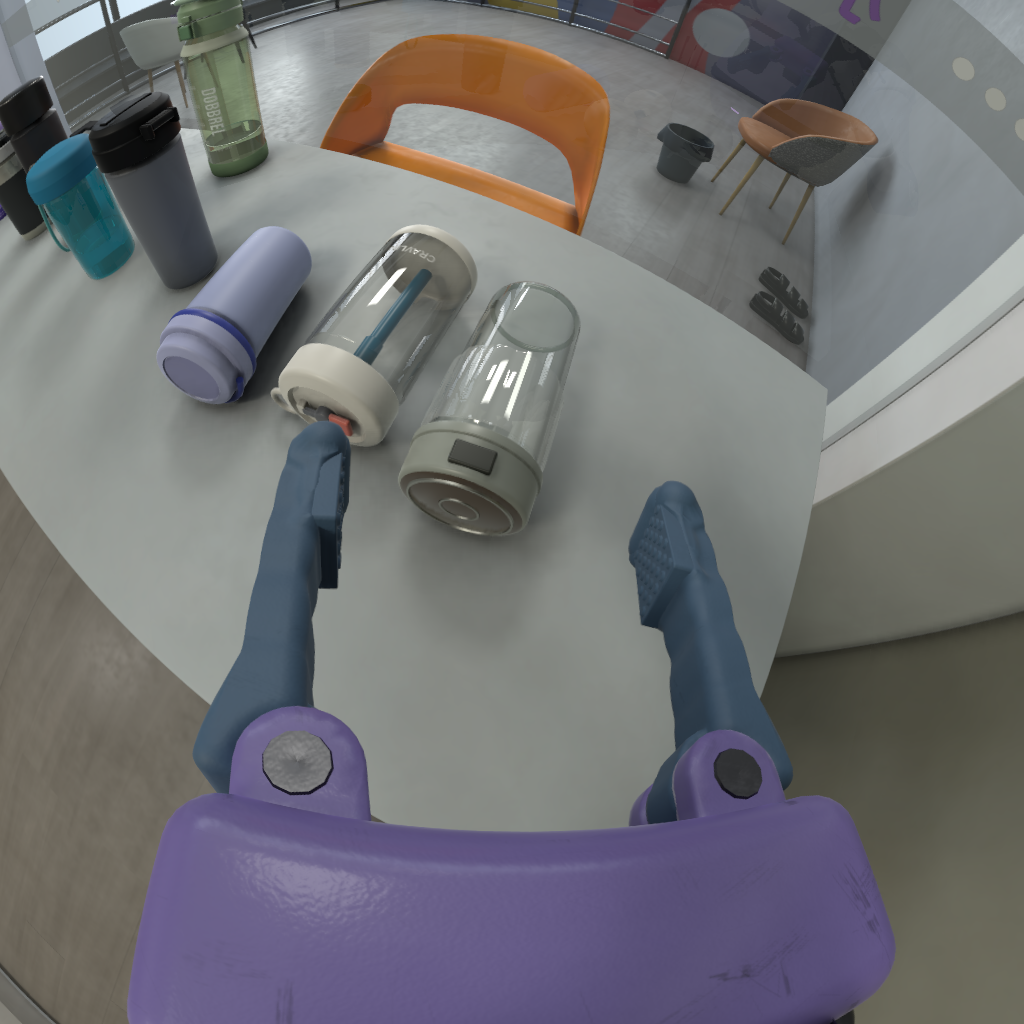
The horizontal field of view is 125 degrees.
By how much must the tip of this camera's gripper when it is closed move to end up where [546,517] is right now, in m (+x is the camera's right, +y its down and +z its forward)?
(0.026, 0.009, 0.166)

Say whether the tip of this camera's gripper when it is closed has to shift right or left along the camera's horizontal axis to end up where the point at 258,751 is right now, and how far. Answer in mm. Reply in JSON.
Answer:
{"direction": "left", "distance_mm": 29}

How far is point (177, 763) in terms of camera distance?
77.5 centimetres

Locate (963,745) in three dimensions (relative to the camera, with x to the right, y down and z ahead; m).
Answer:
(0.601, 0.311, 0.357)

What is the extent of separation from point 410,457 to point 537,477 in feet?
0.221

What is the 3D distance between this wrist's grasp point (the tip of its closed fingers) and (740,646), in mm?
78

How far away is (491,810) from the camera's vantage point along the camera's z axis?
23.6 cm

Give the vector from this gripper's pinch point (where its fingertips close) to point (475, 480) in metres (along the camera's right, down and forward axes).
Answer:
(-0.014, -0.010, 0.085)

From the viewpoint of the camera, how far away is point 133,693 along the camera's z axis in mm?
804

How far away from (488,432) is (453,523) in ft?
0.233

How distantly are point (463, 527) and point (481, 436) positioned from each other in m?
0.071

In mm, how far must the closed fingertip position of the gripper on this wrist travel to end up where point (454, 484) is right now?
93

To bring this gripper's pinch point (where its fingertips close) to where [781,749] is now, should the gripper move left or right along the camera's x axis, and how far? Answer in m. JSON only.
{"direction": "right", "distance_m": 0.052}

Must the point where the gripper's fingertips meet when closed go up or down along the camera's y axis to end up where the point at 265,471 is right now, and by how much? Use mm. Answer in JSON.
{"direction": "up", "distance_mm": 22}

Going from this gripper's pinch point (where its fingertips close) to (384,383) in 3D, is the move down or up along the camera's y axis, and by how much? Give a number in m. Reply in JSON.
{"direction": "up", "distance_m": 0.067}

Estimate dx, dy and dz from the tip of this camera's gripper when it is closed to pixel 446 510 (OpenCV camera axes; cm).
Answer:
(-3.3, 0.4, 12.4)

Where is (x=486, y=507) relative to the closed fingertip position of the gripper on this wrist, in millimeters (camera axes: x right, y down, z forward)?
(-10, 3, 105)

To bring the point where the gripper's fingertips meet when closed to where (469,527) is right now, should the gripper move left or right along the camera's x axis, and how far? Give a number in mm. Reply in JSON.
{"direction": "left", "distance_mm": 22}

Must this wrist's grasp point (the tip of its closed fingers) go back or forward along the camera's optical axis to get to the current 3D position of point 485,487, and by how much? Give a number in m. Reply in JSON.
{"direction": "forward", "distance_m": 0.087}

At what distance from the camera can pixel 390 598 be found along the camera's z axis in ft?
0.883
